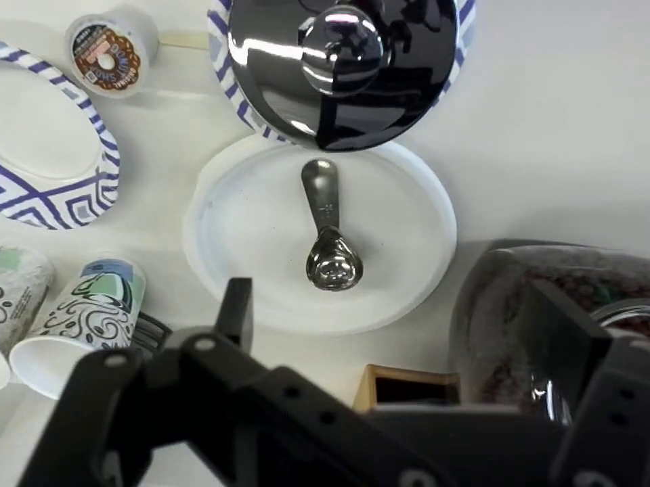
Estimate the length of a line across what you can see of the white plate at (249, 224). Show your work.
Real size ≈ 22.0 cm
Opposite edges: (184, 230), (455, 242)
Size in pixels = √((455 − 184)² + (242 − 230)²) = 271 px
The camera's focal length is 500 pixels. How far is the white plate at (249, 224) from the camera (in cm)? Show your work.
Depth = focal length × real size / size in pixels = 500 × 22.0 / 271 = 40.6 cm
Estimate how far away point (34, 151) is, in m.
0.394
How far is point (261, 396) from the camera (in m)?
0.089
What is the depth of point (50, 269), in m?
0.477
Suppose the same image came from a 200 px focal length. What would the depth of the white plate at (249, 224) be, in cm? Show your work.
Depth = focal length × real size / size in pixels = 200 × 22.0 / 271 = 16.2 cm
